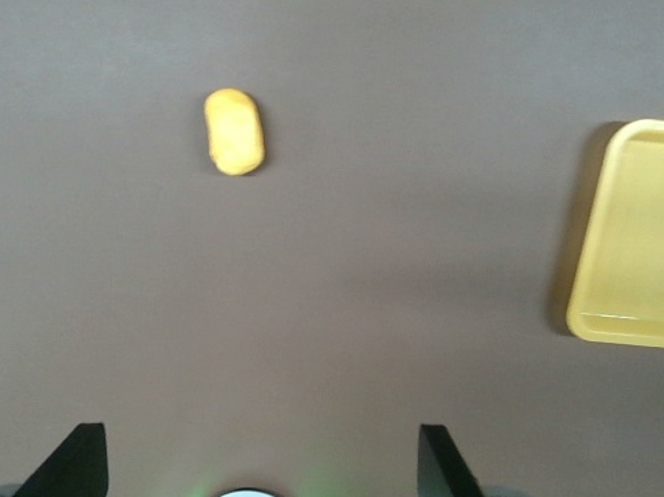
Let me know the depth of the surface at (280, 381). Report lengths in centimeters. 68.7 centimeters
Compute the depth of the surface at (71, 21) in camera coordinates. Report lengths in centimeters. 57.3 centimeters
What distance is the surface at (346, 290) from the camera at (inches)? 25.9 inches
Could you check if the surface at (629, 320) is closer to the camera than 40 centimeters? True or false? false
